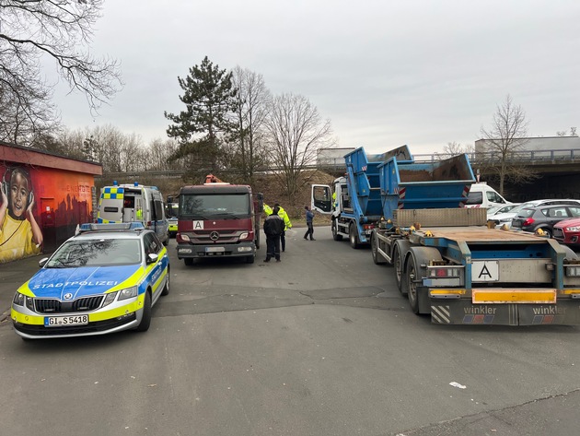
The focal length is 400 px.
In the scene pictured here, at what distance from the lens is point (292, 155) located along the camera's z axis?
39281 millimetres

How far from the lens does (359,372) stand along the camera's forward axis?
435 centimetres

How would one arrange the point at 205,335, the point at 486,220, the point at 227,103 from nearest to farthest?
the point at 205,335, the point at 486,220, the point at 227,103

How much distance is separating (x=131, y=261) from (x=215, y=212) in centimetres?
500

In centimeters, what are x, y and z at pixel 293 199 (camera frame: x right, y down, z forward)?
(32, -185, 3994)

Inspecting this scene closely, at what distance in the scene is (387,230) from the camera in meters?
10.3

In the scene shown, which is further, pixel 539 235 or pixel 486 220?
pixel 486 220

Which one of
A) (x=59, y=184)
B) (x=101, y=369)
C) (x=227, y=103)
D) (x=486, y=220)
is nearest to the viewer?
(x=101, y=369)

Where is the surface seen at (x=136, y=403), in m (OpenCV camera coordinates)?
(-1.44, 1.74, 3.75)

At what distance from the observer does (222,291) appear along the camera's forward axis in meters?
8.48

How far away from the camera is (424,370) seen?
441 centimetres

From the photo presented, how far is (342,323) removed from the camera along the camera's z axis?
244 inches

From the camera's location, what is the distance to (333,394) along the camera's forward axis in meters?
3.84

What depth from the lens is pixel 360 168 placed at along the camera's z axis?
14.1m

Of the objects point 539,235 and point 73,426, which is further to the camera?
point 539,235

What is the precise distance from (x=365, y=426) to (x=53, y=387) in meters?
3.20

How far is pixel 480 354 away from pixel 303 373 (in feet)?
7.31

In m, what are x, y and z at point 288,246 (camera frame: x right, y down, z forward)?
(-0.06, 1.23, 17.19)

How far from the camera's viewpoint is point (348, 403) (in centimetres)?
367

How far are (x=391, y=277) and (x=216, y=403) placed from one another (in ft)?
22.3

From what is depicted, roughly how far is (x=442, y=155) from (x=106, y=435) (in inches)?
1523

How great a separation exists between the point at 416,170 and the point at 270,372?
26.1 ft

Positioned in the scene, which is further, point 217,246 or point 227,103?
point 227,103
